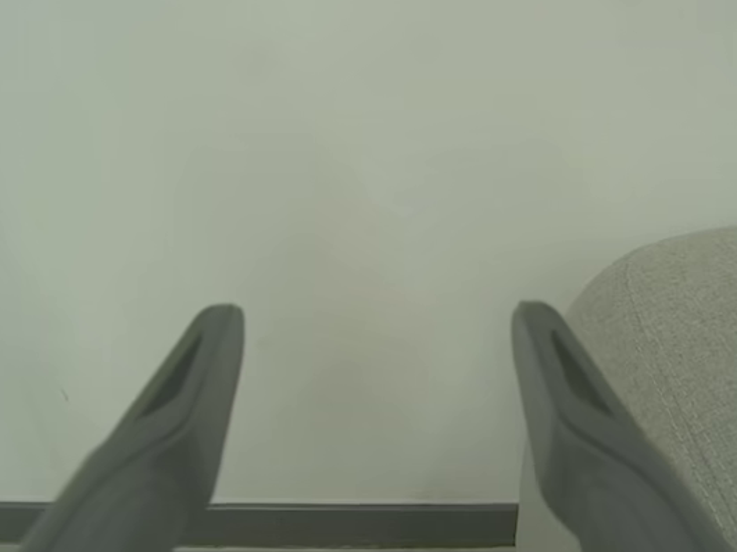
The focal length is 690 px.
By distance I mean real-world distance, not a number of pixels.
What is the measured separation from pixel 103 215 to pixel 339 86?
186mm

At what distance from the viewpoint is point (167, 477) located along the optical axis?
0.267ft

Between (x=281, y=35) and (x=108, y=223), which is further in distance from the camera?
(x=108, y=223)

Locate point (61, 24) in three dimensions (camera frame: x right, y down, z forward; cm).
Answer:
(-18.0, -14.8, 41.3)

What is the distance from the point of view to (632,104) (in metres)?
0.391

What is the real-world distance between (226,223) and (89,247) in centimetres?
10.2

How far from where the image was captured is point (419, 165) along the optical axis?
16.72 inches

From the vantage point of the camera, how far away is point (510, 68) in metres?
0.391

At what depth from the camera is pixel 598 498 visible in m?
0.075

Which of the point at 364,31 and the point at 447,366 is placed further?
the point at 447,366

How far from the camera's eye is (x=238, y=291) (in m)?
0.484

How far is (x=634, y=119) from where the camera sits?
0.394 m

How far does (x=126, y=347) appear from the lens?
51.9cm

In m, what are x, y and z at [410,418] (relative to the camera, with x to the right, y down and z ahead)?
(0.032, 0.110, 0.520)

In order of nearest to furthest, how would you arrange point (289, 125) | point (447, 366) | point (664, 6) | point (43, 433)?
point (664, 6)
point (289, 125)
point (447, 366)
point (43, 433)

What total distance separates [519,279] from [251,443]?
25.5 cm

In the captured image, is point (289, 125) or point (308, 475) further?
point (308, 475)

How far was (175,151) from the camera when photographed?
0.441 meters

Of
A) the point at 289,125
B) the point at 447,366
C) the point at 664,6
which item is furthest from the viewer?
the point at 447,366

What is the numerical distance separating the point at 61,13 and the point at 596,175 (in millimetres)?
331

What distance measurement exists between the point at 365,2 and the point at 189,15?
103 millimetres

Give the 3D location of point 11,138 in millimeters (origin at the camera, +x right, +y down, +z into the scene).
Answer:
(-229, -89, 451)

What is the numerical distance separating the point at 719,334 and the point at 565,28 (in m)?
0.197
